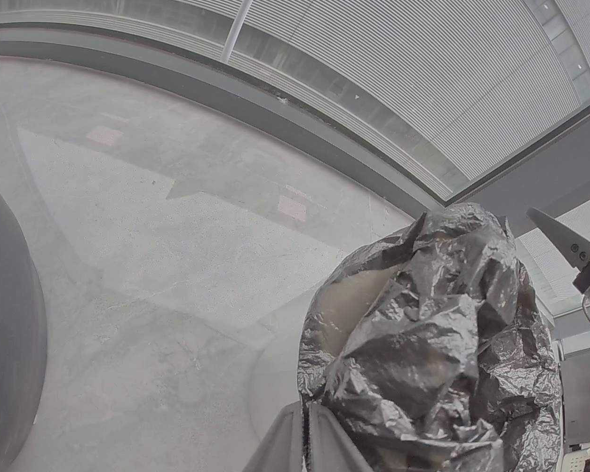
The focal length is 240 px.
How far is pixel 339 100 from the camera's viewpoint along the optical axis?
47.4 centimetres

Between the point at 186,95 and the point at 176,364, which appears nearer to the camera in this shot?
the point at 176,364

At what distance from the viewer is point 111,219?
0.26m

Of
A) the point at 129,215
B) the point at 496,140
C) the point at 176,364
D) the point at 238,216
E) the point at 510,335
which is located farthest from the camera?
the point at 496,140

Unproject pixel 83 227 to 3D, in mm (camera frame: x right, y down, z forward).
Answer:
(-247, -20, 234)

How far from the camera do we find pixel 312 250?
37.1 centimetres

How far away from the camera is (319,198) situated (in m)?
0.43

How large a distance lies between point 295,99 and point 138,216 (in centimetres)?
37.8

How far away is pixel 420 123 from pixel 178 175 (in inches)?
18.96

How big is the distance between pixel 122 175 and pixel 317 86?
0.39m

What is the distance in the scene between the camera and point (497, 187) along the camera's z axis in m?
0.47

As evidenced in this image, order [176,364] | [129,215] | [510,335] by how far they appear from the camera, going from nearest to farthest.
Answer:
1. [510,335]
2. [176,364]
3. [129,215]

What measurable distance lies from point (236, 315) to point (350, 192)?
334 millimetres

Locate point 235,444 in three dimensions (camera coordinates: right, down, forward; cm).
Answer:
(-6.7, 21.7, 19.5)

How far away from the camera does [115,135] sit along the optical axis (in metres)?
0.31

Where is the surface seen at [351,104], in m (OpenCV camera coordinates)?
(0.113, -0.275, 0.478)

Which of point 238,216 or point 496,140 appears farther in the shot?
point 496,140

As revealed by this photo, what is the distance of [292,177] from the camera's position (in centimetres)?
43.0

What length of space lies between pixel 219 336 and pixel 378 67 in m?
0.52

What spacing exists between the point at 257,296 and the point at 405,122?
0.47 meters

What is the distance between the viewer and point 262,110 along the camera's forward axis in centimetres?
43.0

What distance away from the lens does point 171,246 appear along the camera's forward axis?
0.904ft

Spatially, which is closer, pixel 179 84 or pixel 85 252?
pixel 85 252
